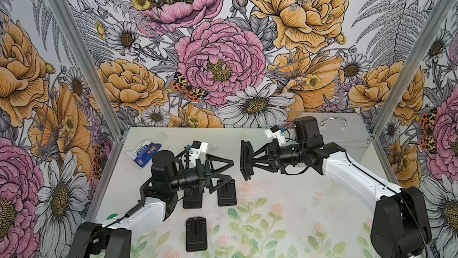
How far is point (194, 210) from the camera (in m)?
0.982
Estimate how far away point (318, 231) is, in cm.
93.4
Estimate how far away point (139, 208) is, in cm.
58.8
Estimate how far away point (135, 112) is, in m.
1.198
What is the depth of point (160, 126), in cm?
127.8
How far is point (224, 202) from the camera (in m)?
0.998
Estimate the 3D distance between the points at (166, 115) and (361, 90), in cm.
84.2
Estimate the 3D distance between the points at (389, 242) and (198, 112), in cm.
90.8
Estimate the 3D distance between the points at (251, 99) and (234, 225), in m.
0.525
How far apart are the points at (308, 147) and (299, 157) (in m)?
0.053
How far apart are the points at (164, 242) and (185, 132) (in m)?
0.526
